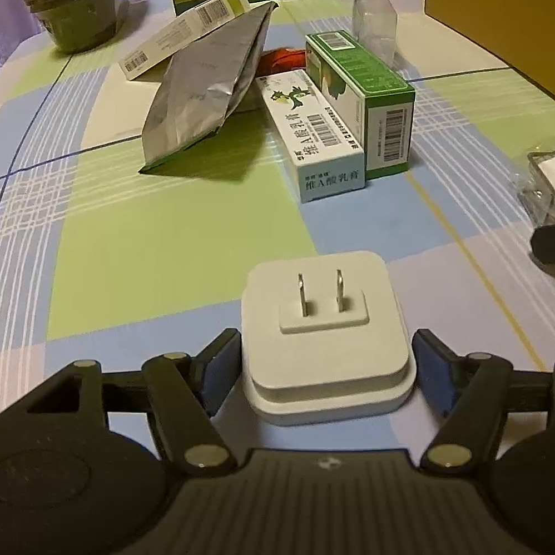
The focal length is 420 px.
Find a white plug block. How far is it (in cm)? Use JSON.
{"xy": [327, 336], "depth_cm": 13.5}
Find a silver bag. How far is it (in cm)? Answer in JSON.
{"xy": [209, 89], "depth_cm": 23.4}
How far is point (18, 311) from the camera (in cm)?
17.8
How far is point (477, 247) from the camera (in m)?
0.20
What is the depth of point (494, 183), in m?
0.24
